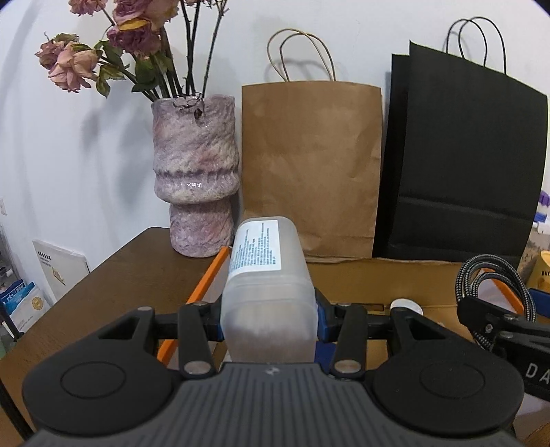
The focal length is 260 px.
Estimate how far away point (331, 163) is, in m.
0.33
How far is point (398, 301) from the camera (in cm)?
27.2
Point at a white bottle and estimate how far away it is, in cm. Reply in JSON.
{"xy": [268, 318], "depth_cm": 9.6}
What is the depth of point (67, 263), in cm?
67.8
